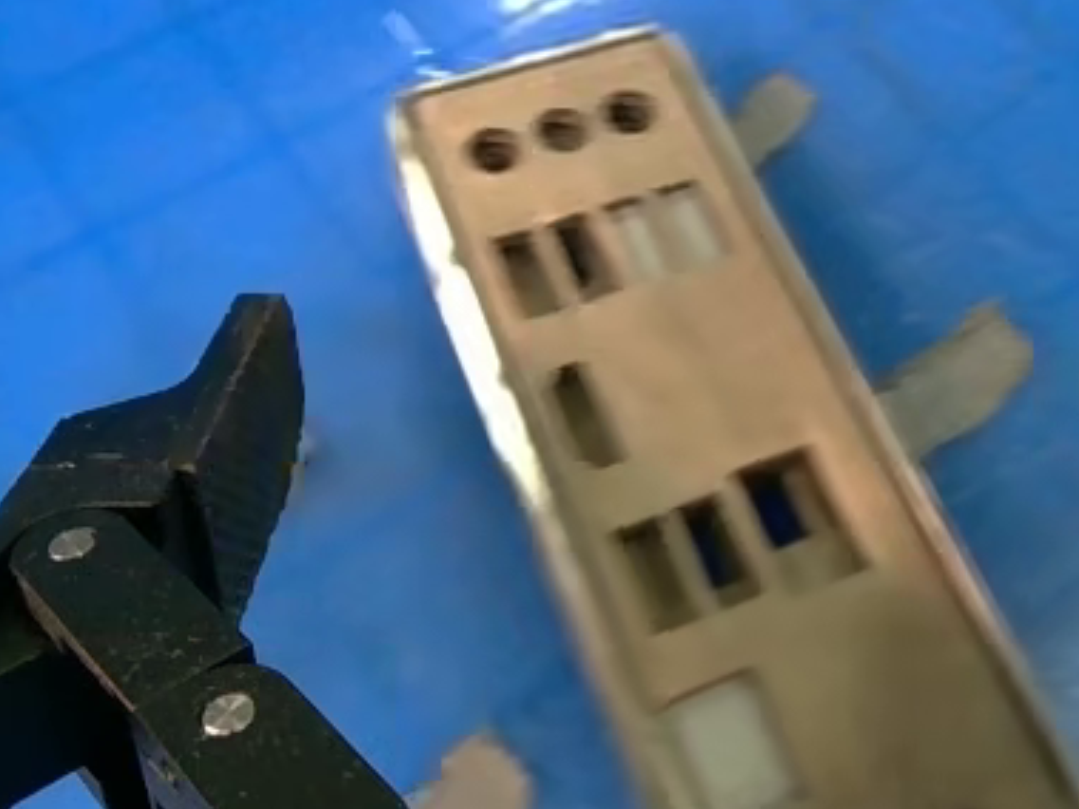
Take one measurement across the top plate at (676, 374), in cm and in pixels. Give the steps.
Real span ≈ 4.8 cm
Edges: (550, 568), (875, 397)
Span in pixels = sqrt((875 - 550)^2 + (568 - 397)^2) = 367 px
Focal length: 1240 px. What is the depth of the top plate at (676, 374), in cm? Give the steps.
Depth = focal length * real span / span in pixels = 1240 * 4.8 / 367 = 16.2 cm
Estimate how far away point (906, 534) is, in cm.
15.5
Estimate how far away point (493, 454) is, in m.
0.172
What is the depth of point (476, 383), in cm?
16.3
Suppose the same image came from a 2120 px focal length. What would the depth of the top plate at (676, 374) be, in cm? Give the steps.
Depth = focal length * real span / span in pixels = 2120 * 4.8 / 367 = 27.7 cm
